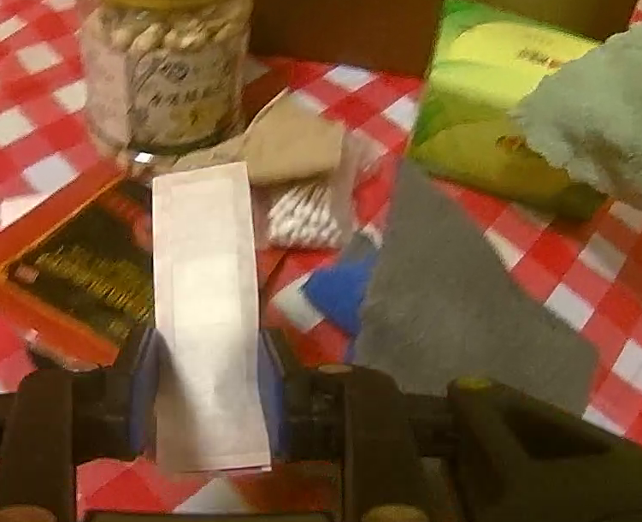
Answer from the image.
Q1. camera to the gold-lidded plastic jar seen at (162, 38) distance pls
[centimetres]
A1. 30.1

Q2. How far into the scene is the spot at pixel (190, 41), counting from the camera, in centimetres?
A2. 30.4

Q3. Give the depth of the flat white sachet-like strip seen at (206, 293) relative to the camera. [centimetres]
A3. 16.5

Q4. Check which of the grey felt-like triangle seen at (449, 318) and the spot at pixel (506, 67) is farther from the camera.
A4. spot at pixel (506, 67)

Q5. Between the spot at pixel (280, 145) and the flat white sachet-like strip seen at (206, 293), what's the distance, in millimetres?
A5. 194

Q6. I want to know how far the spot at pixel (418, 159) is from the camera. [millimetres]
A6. 391

